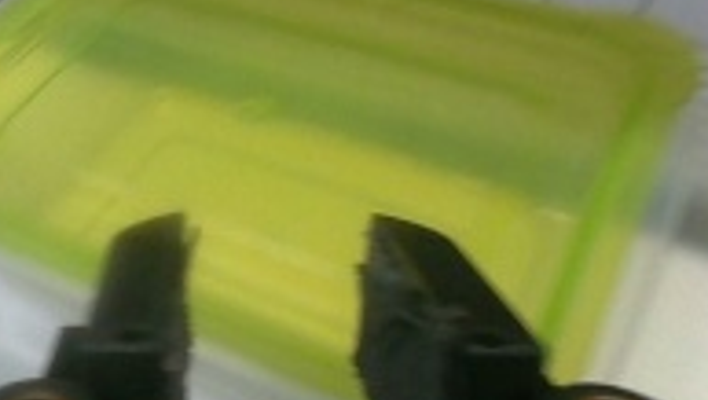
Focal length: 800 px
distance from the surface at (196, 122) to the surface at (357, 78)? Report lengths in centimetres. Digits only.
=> 5.0
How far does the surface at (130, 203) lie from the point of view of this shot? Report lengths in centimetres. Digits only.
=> 21.7
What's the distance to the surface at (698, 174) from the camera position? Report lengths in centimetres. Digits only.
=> 22.8
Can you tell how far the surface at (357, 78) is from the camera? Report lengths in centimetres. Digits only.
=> 24.7
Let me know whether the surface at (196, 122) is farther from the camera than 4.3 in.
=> yes
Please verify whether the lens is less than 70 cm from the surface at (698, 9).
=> yes
